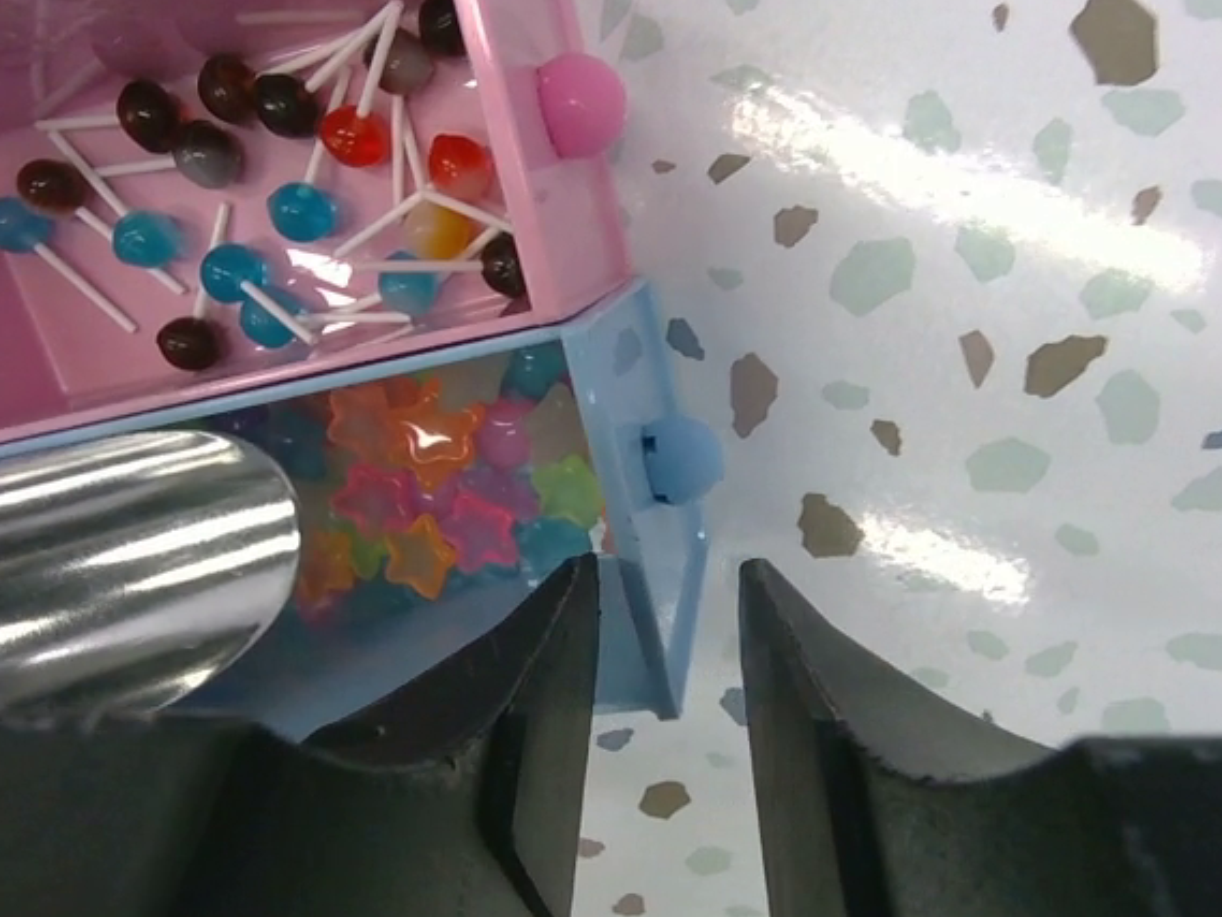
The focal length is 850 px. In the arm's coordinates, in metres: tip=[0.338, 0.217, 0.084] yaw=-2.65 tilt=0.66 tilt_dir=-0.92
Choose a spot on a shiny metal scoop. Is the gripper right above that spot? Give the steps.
Shiny metal scoop: at (134, 559)
Going straight down, the gripper lands at: (666, 578)
Offset right in the picture: about -0.099 m
Offset up in the picture: about 0.002 m
Picture right, in the arm's axes = (cos(yaw), sin(yaw)) = (cos(-2.65), sin(-2.65)) = (-0.882, -0.472)
Picture up, in the arm's axes = (-sin(yaw), cos(yaw)) = (0.472, -0.882)
Move = offset right * picture right + offset up * picture up = -0.099 * (-0.882, -0.472) + 0.002 * (0.472, -0.882) = (0.088, 0.045) m
Goal = tip + move = (0.338, 0.217) + (0.088, 0.045) = (0.426, 0.262) m
Length of the move = sqrt(0.088^2 + 0.045^2) = 0.099 m
Lined up (within 0.02 m)? 0.099 >= 0.02, so no
